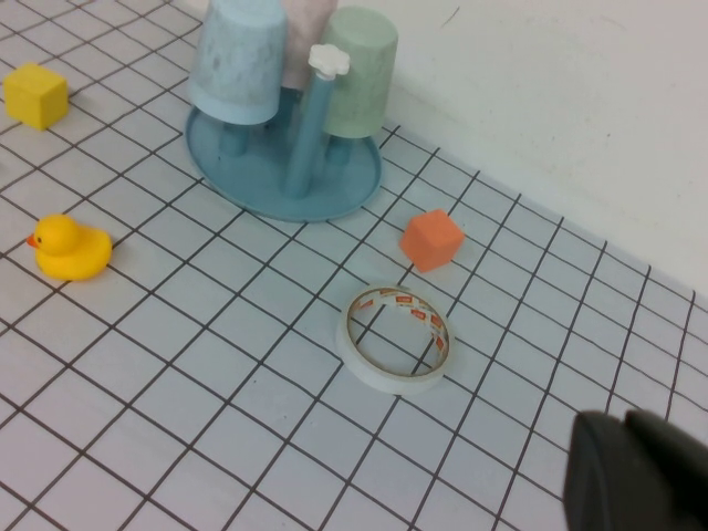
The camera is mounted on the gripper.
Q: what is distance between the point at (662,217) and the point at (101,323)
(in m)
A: 0.520 m
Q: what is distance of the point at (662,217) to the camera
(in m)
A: 0.654 m
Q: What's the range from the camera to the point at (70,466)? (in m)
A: 0.402 m
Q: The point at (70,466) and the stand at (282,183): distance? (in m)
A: 0.302 m
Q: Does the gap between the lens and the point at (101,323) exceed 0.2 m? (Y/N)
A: Y
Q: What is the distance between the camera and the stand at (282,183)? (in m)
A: 0.604 m
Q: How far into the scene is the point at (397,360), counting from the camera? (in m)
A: 0.522 m
